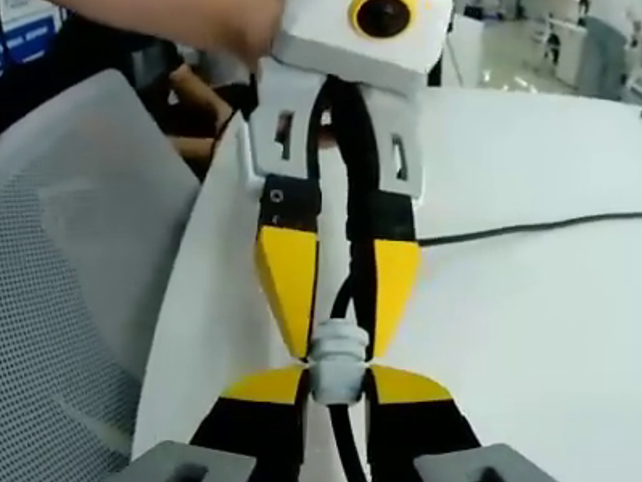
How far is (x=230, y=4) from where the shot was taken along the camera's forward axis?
0.592 ft

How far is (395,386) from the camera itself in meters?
0.09

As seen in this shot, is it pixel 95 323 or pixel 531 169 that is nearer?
pixel 95 323

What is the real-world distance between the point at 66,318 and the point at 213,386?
0.364ft

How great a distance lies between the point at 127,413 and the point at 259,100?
225 mm

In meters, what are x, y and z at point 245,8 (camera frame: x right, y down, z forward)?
(-0.050, -0.150, 0.180)

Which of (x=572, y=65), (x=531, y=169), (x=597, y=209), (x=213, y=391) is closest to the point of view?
(x=213, y=391)

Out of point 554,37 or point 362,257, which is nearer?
point 362,257

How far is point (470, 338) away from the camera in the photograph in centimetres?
20.8

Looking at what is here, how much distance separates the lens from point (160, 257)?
0.29 metres

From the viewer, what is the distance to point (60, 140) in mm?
207

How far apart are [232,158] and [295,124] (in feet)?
0.92

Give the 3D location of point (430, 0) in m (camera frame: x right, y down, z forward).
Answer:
(0.047, -0.100, 0.112)

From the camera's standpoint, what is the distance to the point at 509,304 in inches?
8.80

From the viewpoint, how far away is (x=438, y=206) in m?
0.31

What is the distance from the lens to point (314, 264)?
126 mm

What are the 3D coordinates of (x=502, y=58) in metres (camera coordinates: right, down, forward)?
(2.431, -2.343, 3.564)

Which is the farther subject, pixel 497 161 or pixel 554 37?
pixel 554 37

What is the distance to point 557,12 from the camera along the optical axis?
10.732ft

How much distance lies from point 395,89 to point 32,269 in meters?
0.25

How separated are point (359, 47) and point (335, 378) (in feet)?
0.45

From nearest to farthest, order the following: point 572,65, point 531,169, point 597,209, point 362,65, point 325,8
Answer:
1. point 325,8
2. point 362,65
3. point 597,209
4. point 531,169
5. point 572,65
